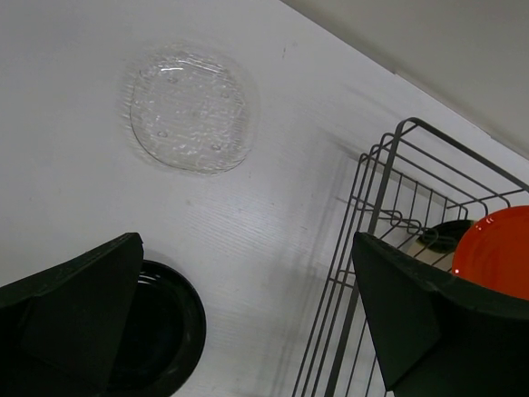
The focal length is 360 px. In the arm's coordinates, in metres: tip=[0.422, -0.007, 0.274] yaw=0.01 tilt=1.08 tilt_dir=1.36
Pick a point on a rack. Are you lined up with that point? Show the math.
Rack: pixel (410, 187)
Spot straight below the gripper: (163, 247)
Gap right in the picture ≈ 0.353 m
Gap up in the picture ≈ 0.087 m
Picture right, in the arm's axes = (cos(yaw), sin(yaw)) = (cos(0.01), sin(0.01)) = (1.000, 0.010)
Picture up, in the arm's axes = (-sin(yaw), cos(yaw)) = (-0.010, 1.000)
Move = gap right × picture right + gap up × picture up = 0.353 × (1.000, 0.010) + 0.087 × (-0.010, 1.000) = (0.352, 0.091) m
New position = tip + move = (0.422, -0.007) + (0.352, 0.091) = (0.774, 0.084) m
Distance to move = √(0.352² + 0.091²) = 0.364 m
Lined up (within 0.02 m)? 0.364 ≥ 0.02, so no
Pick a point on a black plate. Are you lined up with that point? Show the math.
Black plate: pixel (163, 336)
Spot straight below the gripper: (163, 247)
Gap right in the picture ≈ 0.002 m
Gap up in the picture ≈ -0.092 m
Picture right, in the arm's axes = (cos(yaw), sin(yaw)) = (cos(0.01), sin(0.01)) = (1.000, 0.010)
Picture up, in the arm's axes = (-sin(yaw), cos(yaw)) = (-0.010, 1.000)
Move = gap right × picture right + gap up × picture up = 0.002 × (1.000, 0.010) + (-0.092) × (-0.010, 1.000) = (0.003, -0.092) m
New position = tip + move = (0.422, -0.007) + (0.003, -0.092) = (0.425, -0.099) m
Distance to move = √(0.003² + (-0.092)²) = 0.092 m
Lined up (within 0.02 m)? 0.092 ≥ 0.02, so no
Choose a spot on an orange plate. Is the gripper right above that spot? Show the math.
Orange plate: pixel (501, 254)
Spot straight below the gripper: (163, 247)
Gap right in the picture ≈ 0.361 m
Gap up in the picture ≈ -0.011 m
Picture right, in the arm's axes = (cos(yaw), sin(yaw)) = (cos(0.01), sin(0.01)) = (1.000, 0.010)
Picture up, in the arm's axes = (-sin(yaw), cos(yaw)) = (-0.010, 1.000)
Move = gap right × picture right + gap up × picture up = 0.361 × (1.000, 0.010) + (-0.011) × (-0.010, 1.000) = (0.361, -0.007) m
New position = tip + move = (0.422, -0.007) + (0.361, -0.007) = (0.783, -0.014) m
Distance to move = √(0.361² + (-0.007)²) = 0.361 m
Lined up (within 0.02 m)? 0.361 ≥ 0.02, so no
